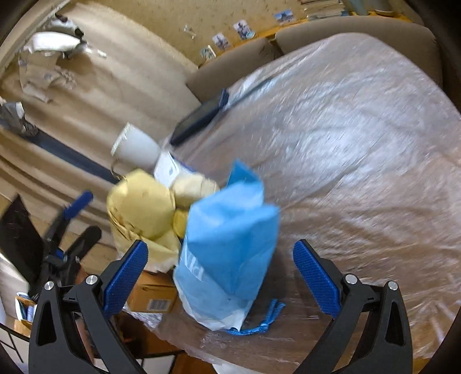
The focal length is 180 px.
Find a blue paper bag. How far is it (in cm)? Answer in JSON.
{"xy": [228, 253], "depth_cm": 10.6}
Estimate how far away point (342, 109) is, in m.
0.15
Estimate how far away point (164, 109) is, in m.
1.34
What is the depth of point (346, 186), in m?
0.13
